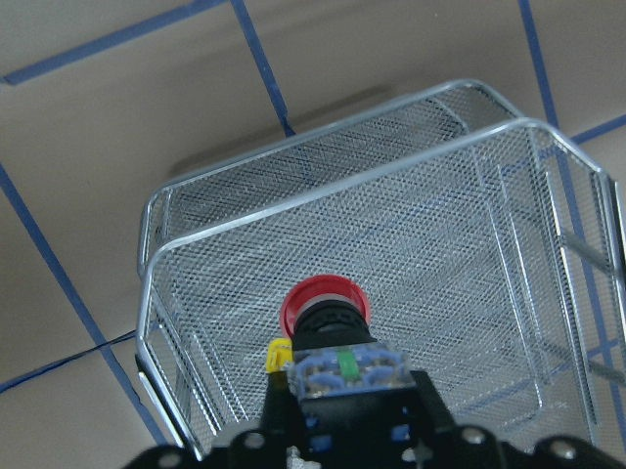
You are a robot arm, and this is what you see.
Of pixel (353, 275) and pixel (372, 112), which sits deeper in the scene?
pixel (353, 275)
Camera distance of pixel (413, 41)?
394 mm
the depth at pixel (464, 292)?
421 mm
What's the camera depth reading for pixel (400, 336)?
423 mm
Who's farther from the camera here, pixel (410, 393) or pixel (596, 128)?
pixel (596, 128)
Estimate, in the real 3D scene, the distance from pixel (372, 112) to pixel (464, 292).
197 mm
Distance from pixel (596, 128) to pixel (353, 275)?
277 mm
